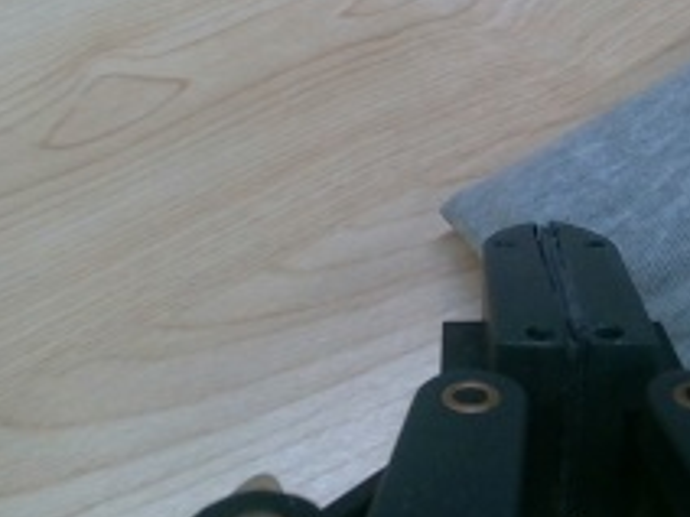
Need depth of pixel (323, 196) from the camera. around 5.6 inches
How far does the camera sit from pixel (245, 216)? around 5.7 inches
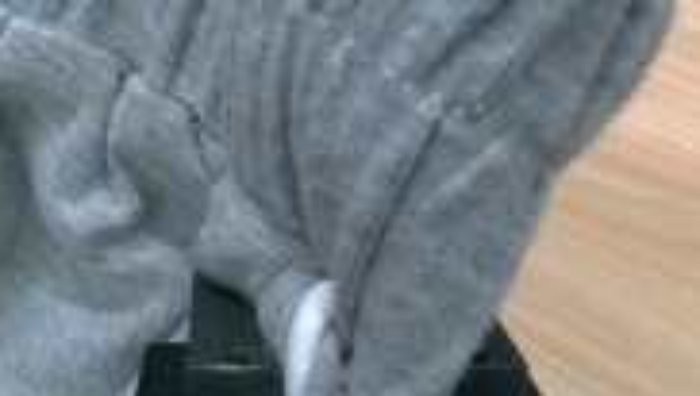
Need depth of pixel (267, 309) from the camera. around 3.4 inches
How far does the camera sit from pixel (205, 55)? around 3.7 inches
